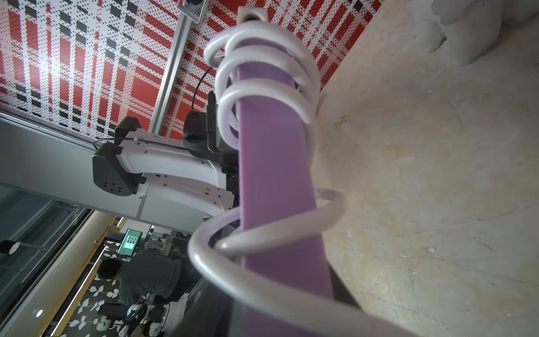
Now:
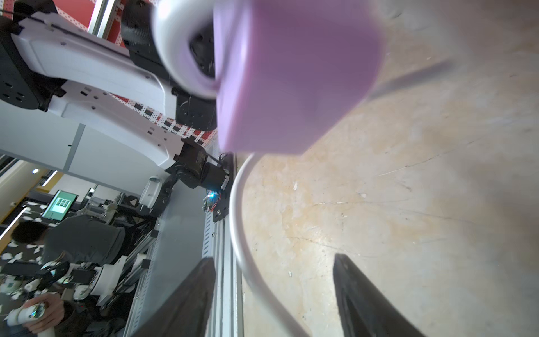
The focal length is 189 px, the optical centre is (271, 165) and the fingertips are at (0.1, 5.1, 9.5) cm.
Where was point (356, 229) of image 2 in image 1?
[430, 290]
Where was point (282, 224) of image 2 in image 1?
[342, 274]
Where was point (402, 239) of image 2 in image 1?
[492, 309]
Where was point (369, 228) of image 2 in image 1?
[447, 290]
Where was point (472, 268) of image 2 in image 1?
out of view
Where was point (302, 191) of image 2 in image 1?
[358, 239]
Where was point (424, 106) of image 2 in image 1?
[487, 150]
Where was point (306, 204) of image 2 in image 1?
[365, 254]
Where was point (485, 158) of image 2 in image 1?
out of view
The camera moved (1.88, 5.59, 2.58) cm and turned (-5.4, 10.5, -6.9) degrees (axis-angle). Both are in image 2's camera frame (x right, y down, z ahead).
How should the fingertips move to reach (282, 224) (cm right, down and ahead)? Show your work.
Same point in image 1: (342, 274)
Lens distortion: small, but non-square pixels can throw off triangulation
Estimated depth ≈ 31.4 cm
Right of the camera ≈ 1.9 cm
Down from the camera ≈ 9.1 cm
From the fingertips = (right, down, depth) - fingertips = (1.9, 9.1, 31.4) - (0.1, 5.1, 9.5) = (1.8, 4.0, 21.9) cm
If I closed now, would that point be between the fingertips? no
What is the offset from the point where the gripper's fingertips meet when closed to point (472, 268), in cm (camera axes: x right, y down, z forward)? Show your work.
Same point in image 1: out of view, so can't triangulate
Estimated depth ≈ 15.1 cm
Right of the camera ≈ 16.2 cm
Down from the camera ≈ 7.7 cm
From the fingertips = (right, down, depth) - fingertips = (16.2, 7.7, 15.1) - (0.1, 5.1, 9.5) = (16.1, 2.6, 5.6) cm
If I closed now, would that point be between the fingertips? no
